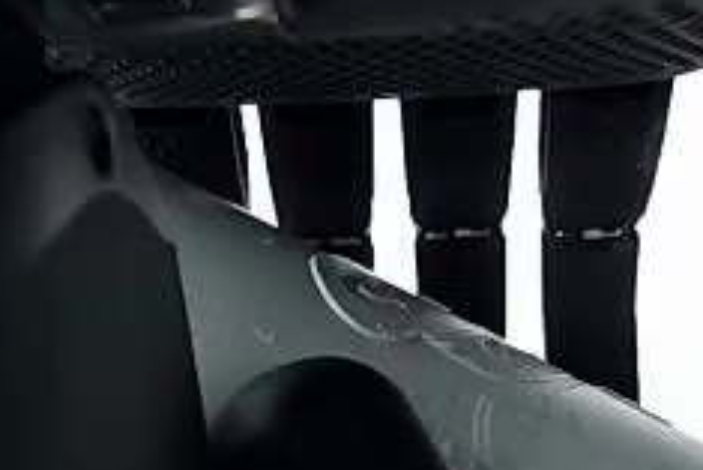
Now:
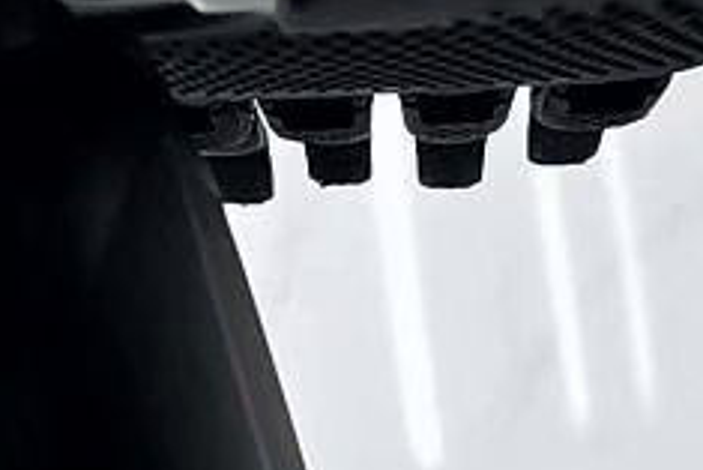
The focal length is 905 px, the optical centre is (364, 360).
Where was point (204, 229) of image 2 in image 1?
on the gripper
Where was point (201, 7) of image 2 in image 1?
on the gripper
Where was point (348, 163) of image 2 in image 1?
on the gripper
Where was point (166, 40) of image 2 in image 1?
on the gripper
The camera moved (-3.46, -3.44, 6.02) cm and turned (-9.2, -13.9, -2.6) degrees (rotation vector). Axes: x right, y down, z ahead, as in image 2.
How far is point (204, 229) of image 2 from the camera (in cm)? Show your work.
Match in image 1: it moves with the camera, so can't triangulate
Depth ≈ 6.4 cm
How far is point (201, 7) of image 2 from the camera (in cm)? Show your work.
Match in image 1: it moves with the camera, so can't triangulate
Depth ≈ 6.2 cm
